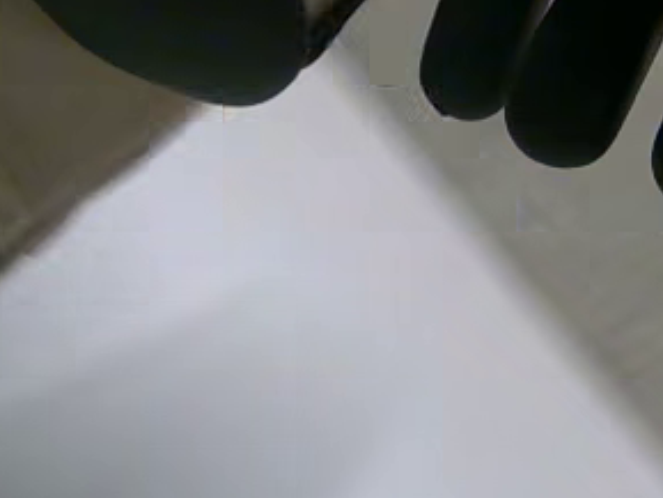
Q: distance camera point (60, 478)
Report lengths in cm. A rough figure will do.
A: Roughly 34 cm.
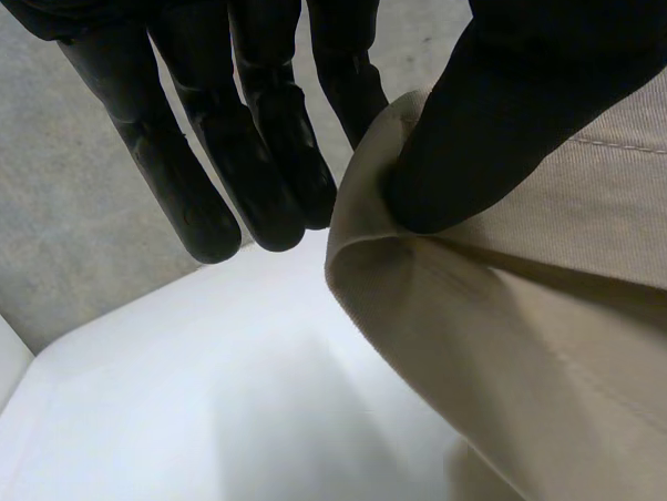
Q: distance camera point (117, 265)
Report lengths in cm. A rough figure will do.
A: Roughly 60 cm.
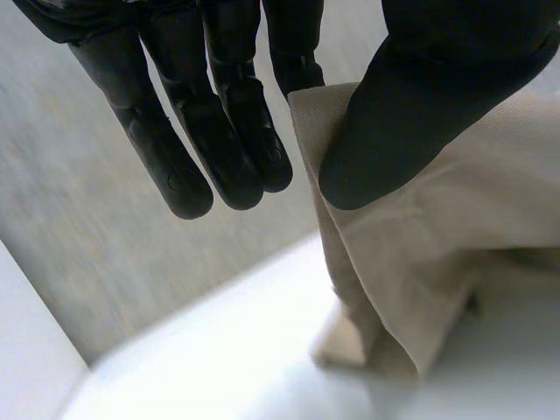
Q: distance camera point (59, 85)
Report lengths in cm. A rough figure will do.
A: Roughly 56 cm.
